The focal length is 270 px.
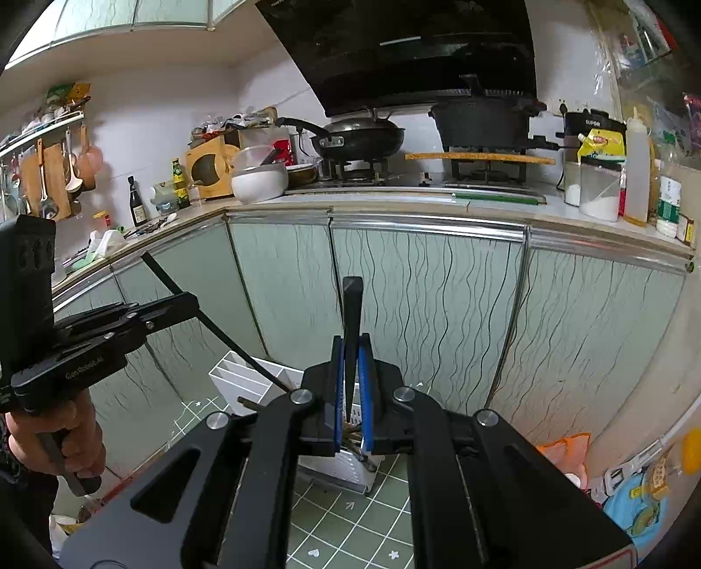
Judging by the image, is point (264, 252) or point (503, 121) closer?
point (503, 121)

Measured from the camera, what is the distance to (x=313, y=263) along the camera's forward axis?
0.74 m

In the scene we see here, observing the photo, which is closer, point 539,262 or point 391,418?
point 391,418

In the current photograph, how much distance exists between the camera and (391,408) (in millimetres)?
78

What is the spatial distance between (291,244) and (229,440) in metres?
0.72

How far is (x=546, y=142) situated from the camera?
471mm

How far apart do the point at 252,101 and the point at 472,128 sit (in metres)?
1.32

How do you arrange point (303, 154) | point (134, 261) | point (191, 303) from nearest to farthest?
point (191, 303) → point (134, 261) → point (303, 154)

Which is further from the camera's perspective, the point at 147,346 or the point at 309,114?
the point at 309,114

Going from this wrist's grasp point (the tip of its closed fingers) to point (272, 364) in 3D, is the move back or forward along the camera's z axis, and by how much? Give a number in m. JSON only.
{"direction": "forward", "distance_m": 0.224}

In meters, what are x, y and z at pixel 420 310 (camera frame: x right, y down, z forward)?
(0.174, 0.073, 0.623)

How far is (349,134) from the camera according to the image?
71.0cm

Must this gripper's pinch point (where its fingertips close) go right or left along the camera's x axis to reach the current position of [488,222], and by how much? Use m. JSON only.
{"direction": "right", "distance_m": 0.263}

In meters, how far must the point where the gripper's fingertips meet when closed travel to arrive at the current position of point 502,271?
0.46

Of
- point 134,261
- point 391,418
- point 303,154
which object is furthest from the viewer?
point 303,154

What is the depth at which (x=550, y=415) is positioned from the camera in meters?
0.51

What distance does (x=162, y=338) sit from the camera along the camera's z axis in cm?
72.1

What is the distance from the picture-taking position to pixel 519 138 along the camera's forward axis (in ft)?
1.73

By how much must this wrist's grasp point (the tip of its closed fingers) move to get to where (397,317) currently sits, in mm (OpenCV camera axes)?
(125, 59, 541)

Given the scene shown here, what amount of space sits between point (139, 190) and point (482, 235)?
1.42m

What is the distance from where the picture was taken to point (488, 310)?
20.61 inches

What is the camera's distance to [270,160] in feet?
2.39

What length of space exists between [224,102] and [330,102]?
75.8 centimetres

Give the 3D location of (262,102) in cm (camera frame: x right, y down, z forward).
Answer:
(-48.8, -101.9, 124.8)

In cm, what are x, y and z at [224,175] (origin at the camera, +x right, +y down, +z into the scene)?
(-53.8, -45.8, 103.4)

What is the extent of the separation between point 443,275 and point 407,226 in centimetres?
13.0

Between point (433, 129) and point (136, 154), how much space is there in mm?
1369
